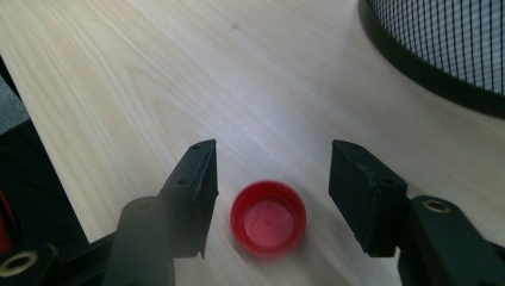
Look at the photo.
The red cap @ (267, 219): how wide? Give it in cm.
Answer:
The width across the red cap @ (267, 219) works out to 3.3 cm.
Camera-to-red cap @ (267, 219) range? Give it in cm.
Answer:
The red cap @ (267, 219) lies at roughly 12.0 cm from the camera.
